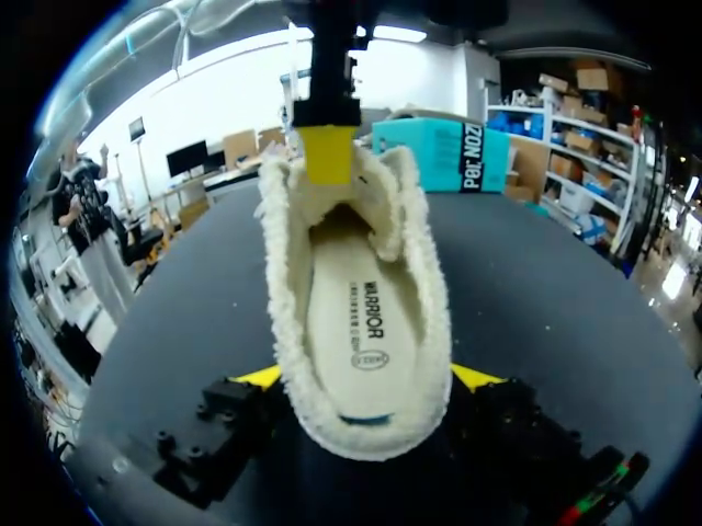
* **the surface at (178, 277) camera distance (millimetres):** 213
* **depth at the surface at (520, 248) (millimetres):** 233
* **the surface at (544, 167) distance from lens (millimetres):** 1456
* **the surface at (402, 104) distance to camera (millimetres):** 2579
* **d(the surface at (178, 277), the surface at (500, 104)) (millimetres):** 4022
